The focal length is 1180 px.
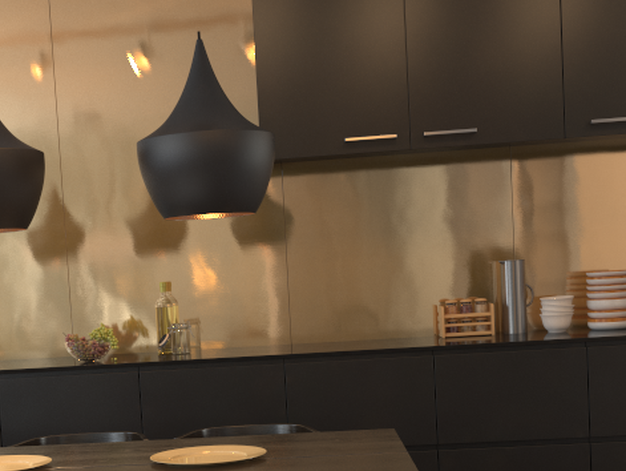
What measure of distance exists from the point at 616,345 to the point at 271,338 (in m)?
1.60

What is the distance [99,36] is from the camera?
5.75 m

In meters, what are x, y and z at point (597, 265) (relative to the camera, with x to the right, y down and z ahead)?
(1.33, 0.15, 5.73)

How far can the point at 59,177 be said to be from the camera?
573cm

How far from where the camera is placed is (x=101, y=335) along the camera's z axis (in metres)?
5.20

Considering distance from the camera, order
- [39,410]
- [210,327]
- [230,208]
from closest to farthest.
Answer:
[230,208] < [39,410] < [210,327]

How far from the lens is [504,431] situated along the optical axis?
5.00 m

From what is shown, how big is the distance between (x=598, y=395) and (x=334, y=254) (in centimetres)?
142

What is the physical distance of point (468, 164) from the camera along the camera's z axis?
5.74 meters

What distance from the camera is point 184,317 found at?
5.71 m

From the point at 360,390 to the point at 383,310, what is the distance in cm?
78

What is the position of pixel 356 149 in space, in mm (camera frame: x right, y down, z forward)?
(185, -367, 5265)

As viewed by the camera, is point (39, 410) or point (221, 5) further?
point (221, 5)

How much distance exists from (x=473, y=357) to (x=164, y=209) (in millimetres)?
2005

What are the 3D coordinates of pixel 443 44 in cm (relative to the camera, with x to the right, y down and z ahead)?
(55, -81, 528)

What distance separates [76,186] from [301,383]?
62.3 inches

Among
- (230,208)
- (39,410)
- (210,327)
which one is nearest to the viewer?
(230,208)

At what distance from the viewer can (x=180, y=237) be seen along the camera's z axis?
5.72 metres

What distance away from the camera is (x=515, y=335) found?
17.6 ft

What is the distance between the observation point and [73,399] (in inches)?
197

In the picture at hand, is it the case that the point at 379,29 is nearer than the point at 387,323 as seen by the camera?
Yes

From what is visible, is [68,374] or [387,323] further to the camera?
[387,323]

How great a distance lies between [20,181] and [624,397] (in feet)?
9.18
